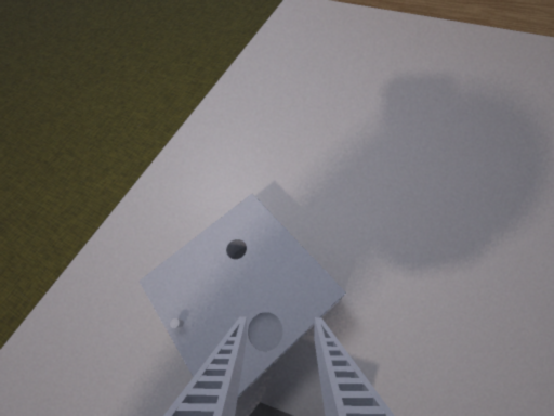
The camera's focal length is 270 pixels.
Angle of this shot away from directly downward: 27 degrees
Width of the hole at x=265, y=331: 2 cm
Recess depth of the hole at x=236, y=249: 2 cm
